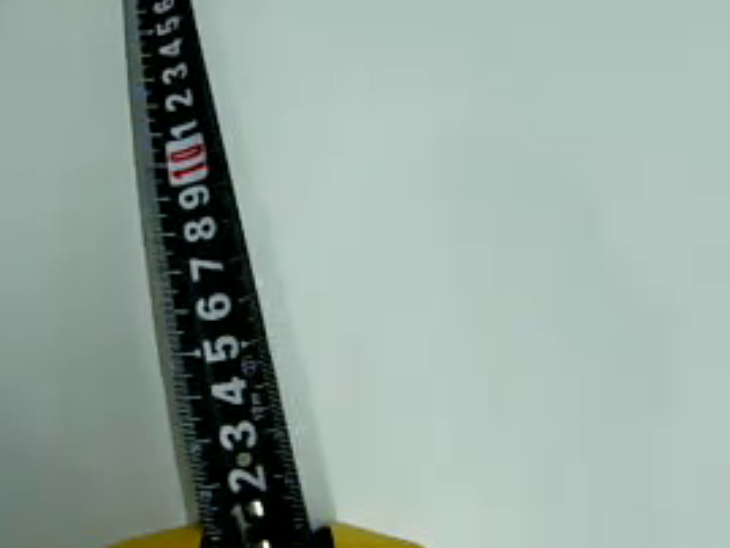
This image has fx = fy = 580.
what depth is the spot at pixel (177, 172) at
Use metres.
0.128
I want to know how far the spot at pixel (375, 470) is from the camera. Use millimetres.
134
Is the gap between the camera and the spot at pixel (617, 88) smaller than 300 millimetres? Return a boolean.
true
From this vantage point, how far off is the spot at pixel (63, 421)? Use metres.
0.125
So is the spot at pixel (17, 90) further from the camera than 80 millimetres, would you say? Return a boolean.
true
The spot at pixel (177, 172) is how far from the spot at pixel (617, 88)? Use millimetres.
149
